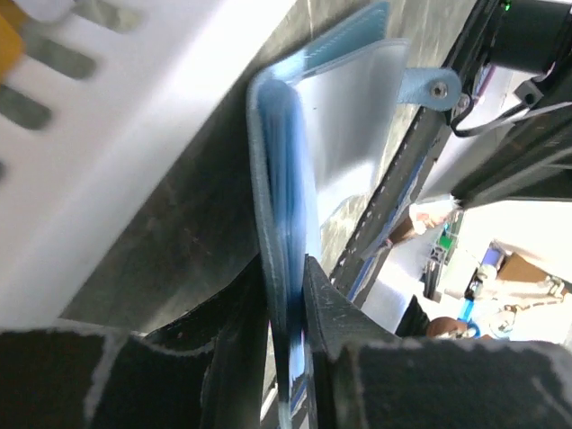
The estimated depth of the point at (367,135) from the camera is 18.0 cm.
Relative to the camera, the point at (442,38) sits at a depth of 28.1 cm.
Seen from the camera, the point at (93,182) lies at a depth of 9.4 cm.
